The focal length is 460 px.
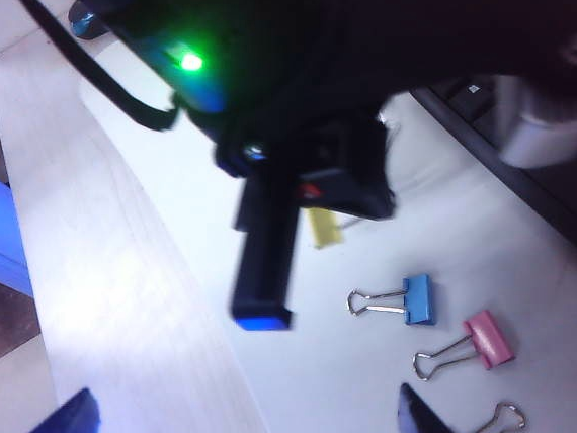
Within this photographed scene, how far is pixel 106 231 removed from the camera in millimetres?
425

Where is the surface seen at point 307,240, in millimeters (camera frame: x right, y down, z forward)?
(12, 16, 300)

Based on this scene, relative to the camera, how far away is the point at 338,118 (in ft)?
0.478

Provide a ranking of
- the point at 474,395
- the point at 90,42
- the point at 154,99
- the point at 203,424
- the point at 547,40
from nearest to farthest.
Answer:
the point at 547,40 → the point at 474,395 → the point at 203,424 → the point at 154,99 → the point at 90,42

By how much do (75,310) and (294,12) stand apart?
0.353 meters

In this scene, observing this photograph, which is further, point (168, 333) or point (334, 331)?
point (168, 333)

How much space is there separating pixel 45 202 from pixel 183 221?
0.211m

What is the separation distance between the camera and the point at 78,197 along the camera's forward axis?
455mm

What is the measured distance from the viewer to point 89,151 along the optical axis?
48.3 centimetres

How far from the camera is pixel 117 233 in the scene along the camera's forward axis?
0.420m

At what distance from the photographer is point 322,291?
0.280m

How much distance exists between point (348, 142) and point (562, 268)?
169 mm

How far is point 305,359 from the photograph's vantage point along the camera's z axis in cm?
26.4

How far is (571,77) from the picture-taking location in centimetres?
10.6

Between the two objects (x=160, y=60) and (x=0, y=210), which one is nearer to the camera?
(x=160, y=60)

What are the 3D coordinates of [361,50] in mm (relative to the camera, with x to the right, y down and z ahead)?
(20, -46, 126)

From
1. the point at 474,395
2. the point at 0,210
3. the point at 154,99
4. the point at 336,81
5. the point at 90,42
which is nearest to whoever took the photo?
the point at 336,81

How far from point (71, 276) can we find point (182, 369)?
5.79 inches

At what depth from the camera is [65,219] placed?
44.7 cm

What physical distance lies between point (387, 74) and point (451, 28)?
0.062 ft

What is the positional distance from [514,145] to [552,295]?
154mm

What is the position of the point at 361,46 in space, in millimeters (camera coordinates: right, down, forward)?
(20, -47, 126)
